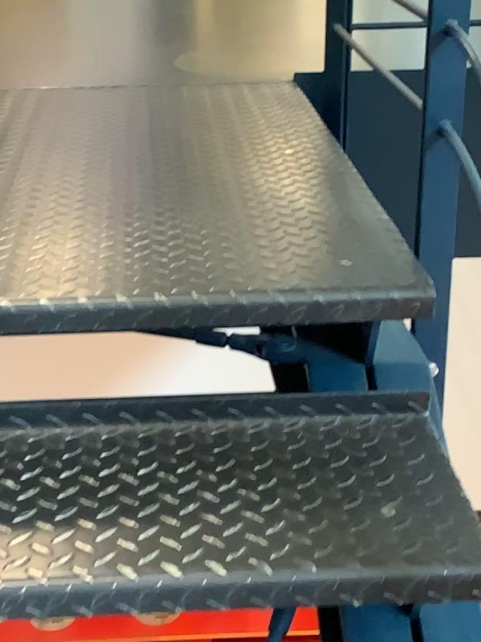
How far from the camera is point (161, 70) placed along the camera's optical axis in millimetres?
2744

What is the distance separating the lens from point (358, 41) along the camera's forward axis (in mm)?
3030

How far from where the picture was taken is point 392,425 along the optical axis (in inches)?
57.0

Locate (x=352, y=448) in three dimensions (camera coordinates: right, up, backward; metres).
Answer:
(0.13, -0.15, -1.41)

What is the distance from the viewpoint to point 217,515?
4.21 feet

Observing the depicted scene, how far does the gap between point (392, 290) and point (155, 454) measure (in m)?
0.34

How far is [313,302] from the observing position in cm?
142

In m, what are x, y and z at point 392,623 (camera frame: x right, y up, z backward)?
(0.16, -0.32, -1.30)

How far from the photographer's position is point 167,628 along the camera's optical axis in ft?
4.04

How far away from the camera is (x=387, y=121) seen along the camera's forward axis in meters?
2.71

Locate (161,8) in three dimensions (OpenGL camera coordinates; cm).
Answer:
(-24, 95, -362)

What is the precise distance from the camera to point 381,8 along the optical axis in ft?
10.4

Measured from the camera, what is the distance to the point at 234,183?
6.14 ft
